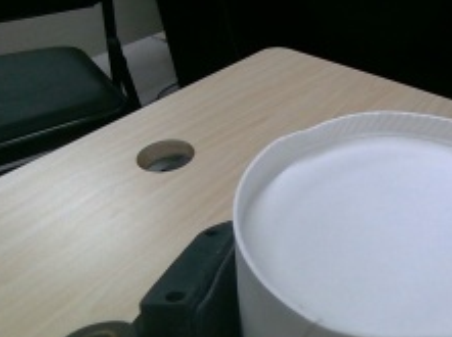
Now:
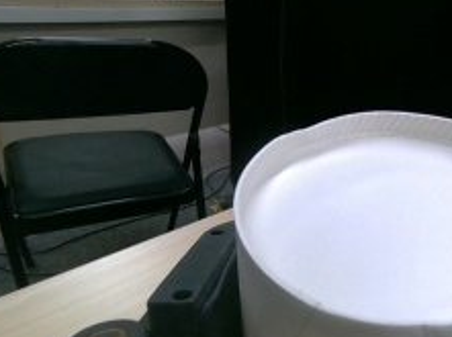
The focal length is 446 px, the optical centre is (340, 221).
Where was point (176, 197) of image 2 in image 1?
[110, 116]
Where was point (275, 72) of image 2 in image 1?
out of view
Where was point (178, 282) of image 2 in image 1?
on the gripper
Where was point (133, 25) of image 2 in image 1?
out of view
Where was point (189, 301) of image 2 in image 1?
on the gripper
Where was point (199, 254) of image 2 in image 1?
on the gripper
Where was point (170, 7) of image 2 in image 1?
out of view
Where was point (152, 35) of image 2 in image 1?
out of view
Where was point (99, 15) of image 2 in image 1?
out of view
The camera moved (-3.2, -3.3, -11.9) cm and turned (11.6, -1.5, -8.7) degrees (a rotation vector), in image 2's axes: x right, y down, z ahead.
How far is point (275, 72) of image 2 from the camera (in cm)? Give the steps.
In image 1: out of view, so can't triangulate
Estimated depth ≈ 146.9 cm
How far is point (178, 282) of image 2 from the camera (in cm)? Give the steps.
In image 1: it moves with the camera, so can't triangulate
Estimated depth ≈ 7.5 cm
